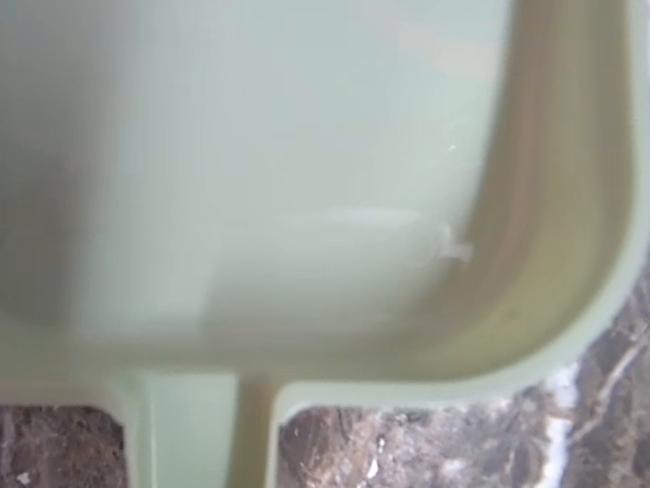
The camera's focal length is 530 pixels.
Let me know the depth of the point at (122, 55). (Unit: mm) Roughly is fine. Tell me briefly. The camera is 96 millimetres from the point at (122, 55).
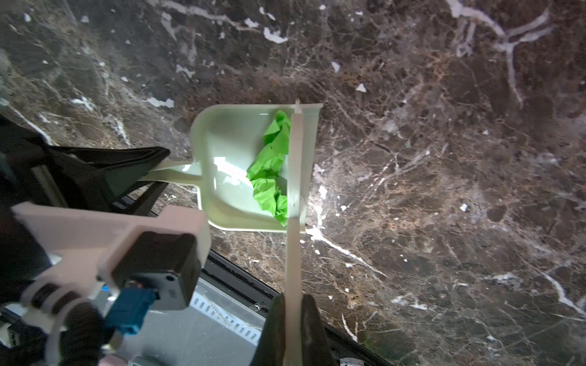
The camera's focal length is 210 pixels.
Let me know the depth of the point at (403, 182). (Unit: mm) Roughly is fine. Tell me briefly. The camera is 204 millimetres from the point at (403, 182).
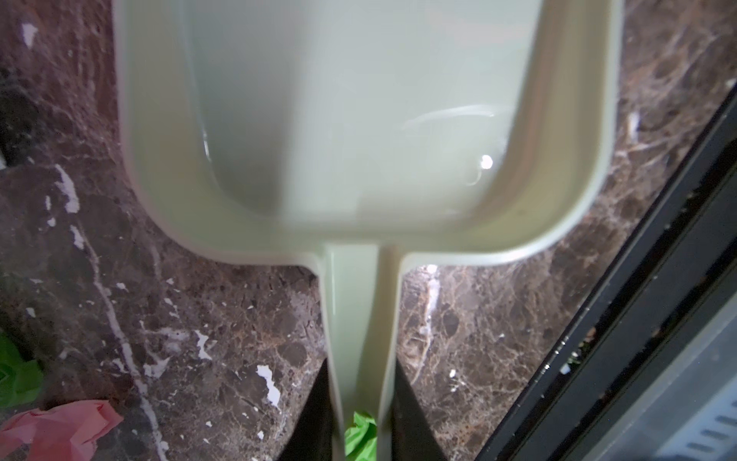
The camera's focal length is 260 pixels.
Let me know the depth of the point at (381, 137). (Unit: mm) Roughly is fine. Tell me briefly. The camera is 88 millimetres from the point at (381, 137).
